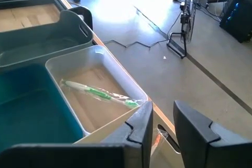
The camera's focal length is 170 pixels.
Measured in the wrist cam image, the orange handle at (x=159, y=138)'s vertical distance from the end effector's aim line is 141 mm down.
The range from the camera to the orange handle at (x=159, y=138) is 285 mm.
